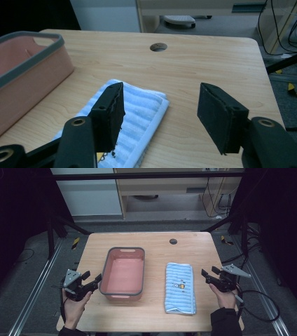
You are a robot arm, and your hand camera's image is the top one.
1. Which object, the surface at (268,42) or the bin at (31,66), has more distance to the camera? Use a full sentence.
As for the surface at (268,42) and the bin at (31,66), the farther away is the surface at (268,42).
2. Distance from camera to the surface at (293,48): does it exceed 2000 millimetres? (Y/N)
N
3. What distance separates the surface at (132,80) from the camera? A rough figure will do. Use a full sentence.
The depth of the surface at (132,80) is 33 centimetres.
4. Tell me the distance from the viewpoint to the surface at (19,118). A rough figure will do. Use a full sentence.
Relative to the camera, the surface at (19,118) sits at a depth of 28 centimetres.
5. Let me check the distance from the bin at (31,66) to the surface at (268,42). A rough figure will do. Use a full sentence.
The segment joining the bin at (31,66) and the surface at (268,42) has a length of 166 centimetres.
